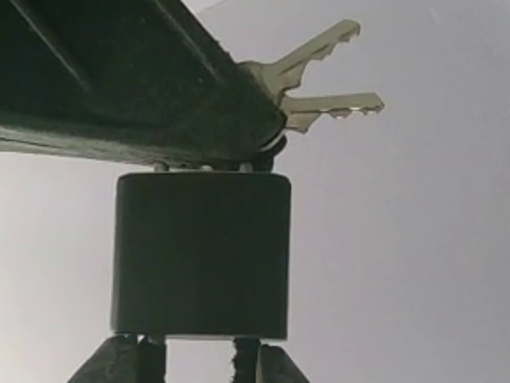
**Question:** If a sheet slid horizontally across the camera's lens and covered the silver key at (279,76) before the black block-shaped lock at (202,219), which side did it come in from, left or right?
**Answer:** right

**Question:** If this shot were displayed mirrored, like a selfie preview, is the silver key at (279,76) on the right or left of the black block-shaped lock?
**Answer:** left

